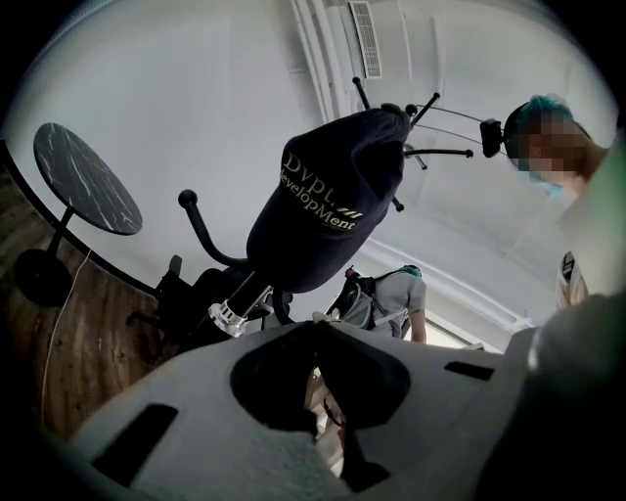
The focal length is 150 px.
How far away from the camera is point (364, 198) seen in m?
0.096

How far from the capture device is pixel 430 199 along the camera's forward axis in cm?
183.6

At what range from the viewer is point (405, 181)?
6.492 feet

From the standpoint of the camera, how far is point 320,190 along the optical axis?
0.109 m

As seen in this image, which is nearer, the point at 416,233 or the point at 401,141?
the point at 401,141

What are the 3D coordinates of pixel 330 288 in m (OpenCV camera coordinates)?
(0.215, 0.505, 1.866)

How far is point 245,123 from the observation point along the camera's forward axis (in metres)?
1.068

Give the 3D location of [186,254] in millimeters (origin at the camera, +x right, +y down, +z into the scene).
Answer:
(-1219, 54, 1160)

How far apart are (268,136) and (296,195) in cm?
170.0

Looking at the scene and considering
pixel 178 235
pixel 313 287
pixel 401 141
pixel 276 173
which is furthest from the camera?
pixel 276 173

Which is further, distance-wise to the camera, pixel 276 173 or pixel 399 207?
pixel 276 173

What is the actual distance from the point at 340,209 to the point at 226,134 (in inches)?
60.71

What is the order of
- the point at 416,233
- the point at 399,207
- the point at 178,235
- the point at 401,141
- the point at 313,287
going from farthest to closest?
the point at 416,233
the point at 178,235
the point at 399,207
the point at 313,287
the point at 401,141

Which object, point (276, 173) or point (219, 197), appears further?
point (276, 173)

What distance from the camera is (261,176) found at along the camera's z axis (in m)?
1.463

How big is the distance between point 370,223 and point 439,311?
1.999 meters

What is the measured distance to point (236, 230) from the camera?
1.508 meters

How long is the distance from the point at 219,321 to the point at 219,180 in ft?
4.737

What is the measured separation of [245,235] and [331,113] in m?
1.773

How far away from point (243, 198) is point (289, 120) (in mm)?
1043

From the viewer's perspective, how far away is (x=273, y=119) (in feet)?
4.045

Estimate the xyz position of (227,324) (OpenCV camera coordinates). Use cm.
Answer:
(-10.0, 8.8, 14.7)

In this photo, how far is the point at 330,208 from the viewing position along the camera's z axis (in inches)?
4.30
